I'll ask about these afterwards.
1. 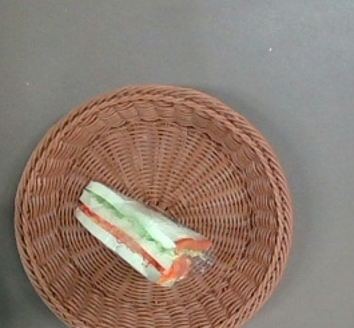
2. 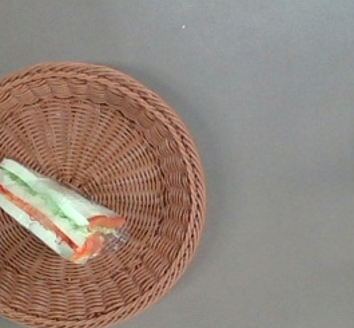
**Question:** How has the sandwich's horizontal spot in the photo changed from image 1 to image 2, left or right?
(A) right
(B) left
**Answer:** (B) left

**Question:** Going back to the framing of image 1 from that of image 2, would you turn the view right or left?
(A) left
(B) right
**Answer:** (A) left

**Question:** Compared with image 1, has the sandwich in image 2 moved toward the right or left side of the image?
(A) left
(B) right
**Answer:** (A) left

